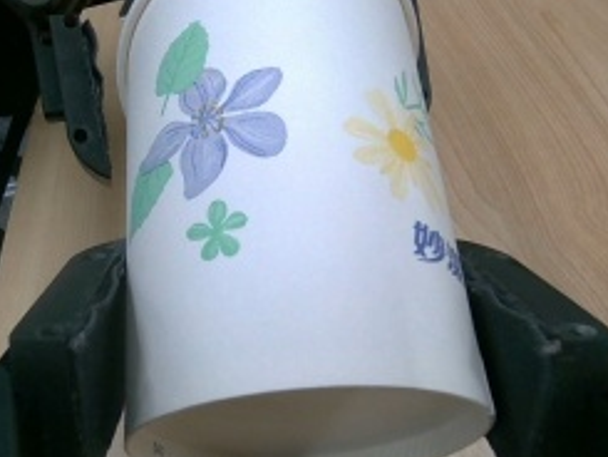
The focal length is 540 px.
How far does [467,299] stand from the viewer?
0.09 m

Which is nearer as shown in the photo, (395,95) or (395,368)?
(395,368)

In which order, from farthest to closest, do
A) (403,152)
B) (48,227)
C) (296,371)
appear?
(48,227)
(403,152)
(296,371)

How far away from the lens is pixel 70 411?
64 millimetres

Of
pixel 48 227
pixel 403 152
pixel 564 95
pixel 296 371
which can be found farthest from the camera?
pixel 564 95

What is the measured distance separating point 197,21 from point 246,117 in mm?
24

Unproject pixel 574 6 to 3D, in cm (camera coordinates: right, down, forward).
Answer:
(17.2, -14.2, 37.2)

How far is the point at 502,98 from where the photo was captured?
320mm

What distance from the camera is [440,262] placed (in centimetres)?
8.2

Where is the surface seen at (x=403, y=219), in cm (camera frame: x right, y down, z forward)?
(1.4, -0.1, 8.0)

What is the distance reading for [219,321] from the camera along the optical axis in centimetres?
6.9

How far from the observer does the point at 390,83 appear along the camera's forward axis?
0.09 m

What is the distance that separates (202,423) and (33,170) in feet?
1.01

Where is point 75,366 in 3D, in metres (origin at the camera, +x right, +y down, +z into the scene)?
(-0.028, 0.017, 0.063)

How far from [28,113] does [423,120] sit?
1.182ft

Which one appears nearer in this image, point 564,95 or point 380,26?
point 380,26

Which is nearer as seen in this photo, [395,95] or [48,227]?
[395,95]

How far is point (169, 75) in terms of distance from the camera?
3.59 inches

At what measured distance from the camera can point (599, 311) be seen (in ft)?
0.75

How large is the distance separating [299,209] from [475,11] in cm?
35.7

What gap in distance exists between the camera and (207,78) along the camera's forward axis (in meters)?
0.09

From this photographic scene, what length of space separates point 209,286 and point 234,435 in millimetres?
23
